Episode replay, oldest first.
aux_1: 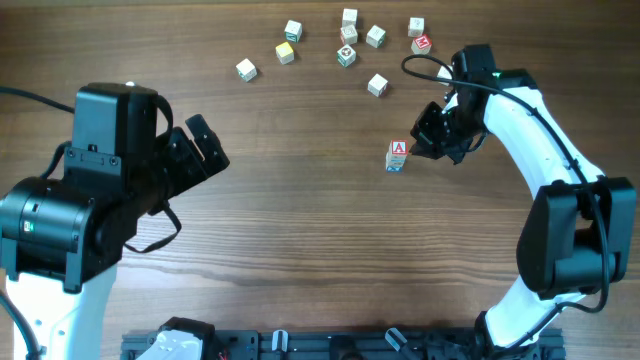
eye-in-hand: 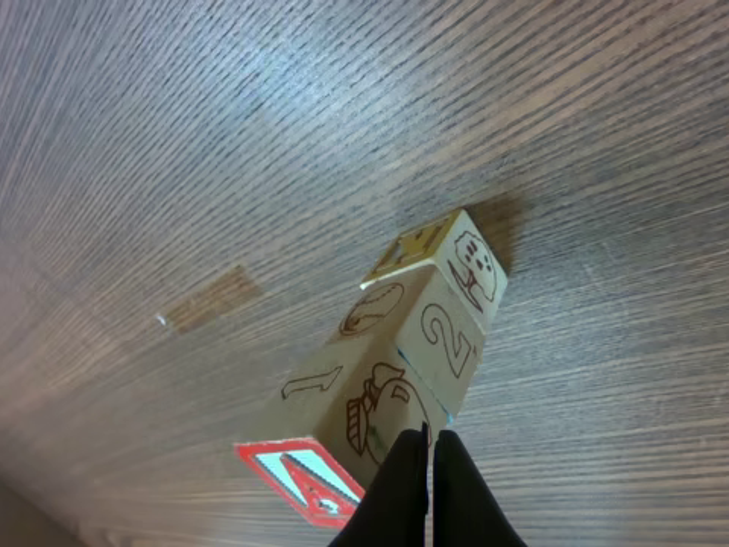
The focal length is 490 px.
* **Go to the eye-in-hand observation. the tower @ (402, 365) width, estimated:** 37mm
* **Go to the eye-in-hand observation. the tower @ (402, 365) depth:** 114mm
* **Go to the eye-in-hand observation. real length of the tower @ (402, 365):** 92mm
